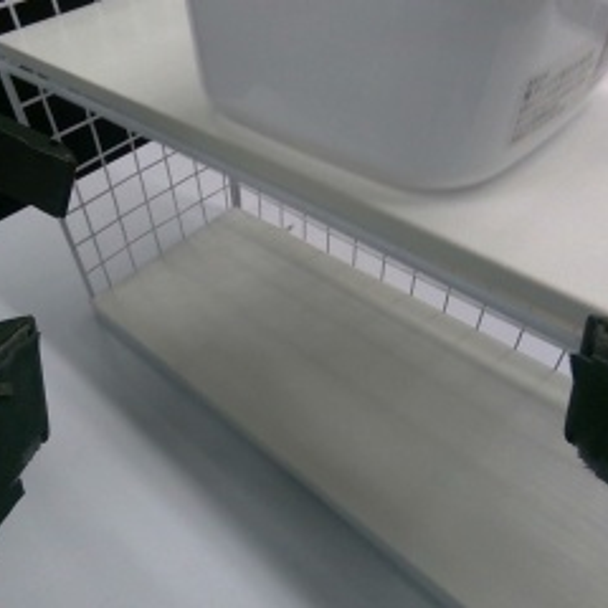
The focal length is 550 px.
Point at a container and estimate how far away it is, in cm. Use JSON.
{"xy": [416, 89], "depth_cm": 14.0}
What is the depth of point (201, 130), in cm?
19.9
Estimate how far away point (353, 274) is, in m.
0.41
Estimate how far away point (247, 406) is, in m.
0.34
